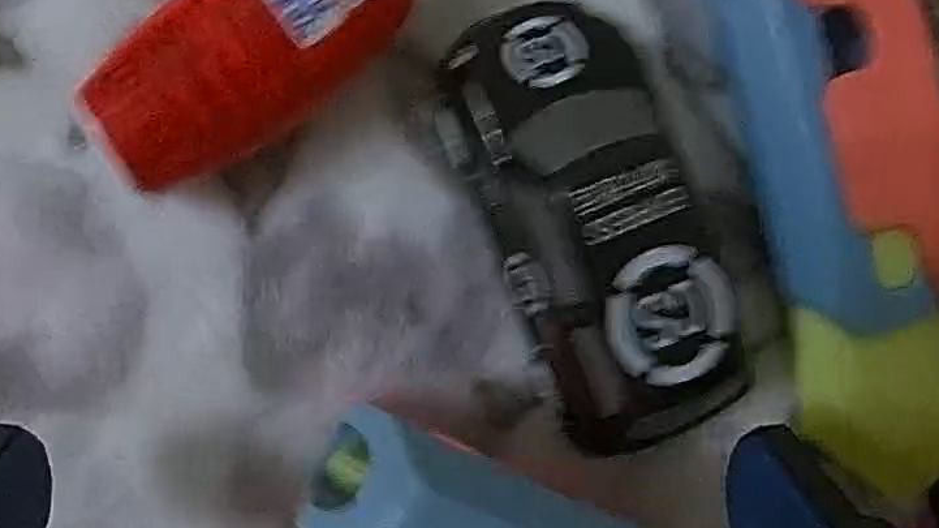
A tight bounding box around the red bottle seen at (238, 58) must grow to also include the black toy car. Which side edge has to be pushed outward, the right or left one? right
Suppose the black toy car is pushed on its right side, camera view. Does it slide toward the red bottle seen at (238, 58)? yes
